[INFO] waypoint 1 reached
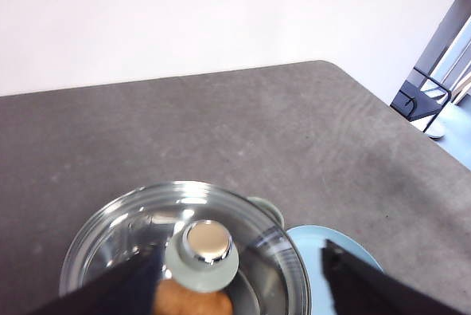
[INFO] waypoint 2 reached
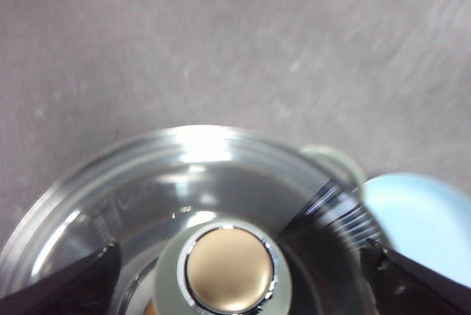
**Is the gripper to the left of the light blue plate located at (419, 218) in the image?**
yes

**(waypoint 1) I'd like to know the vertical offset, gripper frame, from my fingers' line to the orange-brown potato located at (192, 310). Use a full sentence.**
The up/down move of the end effector in its own frame that lines it up with the orange-brown potato located at (192, 310) is 0.186 metres down.

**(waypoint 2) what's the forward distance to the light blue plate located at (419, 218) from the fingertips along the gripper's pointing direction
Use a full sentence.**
The forward distance from the fingertips along the gripper's axis to the light blue plate located at (419, 218) is 0.269 metres.

